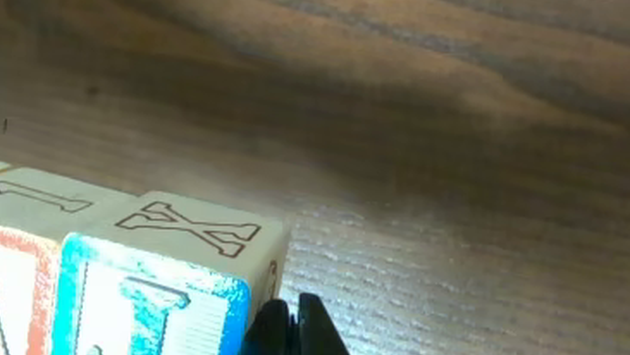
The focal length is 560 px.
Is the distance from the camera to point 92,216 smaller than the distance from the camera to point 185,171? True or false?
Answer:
True
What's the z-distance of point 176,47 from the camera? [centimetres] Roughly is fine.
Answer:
Approximately 18cm
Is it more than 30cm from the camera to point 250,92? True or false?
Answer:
False
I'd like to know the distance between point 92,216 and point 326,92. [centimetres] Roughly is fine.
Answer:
Approximately 9cm
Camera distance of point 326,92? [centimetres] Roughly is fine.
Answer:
Approximately 17cm
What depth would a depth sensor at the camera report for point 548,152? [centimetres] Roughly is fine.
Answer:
Approximately 15cm
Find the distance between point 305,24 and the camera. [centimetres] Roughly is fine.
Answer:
Approximately 17cm
